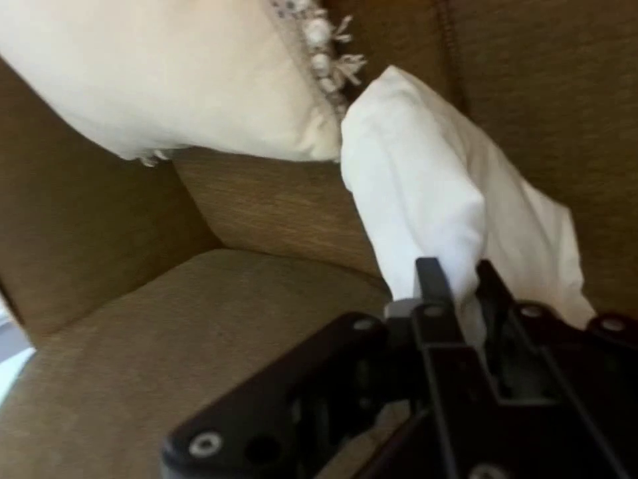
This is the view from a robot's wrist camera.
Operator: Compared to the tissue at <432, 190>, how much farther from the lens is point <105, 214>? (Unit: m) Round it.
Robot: Estimated 0.55 metres.
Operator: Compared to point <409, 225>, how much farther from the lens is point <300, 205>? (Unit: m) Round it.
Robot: Estimated 0.30 metres.
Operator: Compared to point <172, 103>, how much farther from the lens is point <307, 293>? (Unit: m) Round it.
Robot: Estimated 0.17 metres.
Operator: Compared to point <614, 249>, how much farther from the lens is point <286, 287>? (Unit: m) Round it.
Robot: Estimated 0.24 metres.
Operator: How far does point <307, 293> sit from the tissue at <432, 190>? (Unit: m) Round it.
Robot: approx 0.30 metres
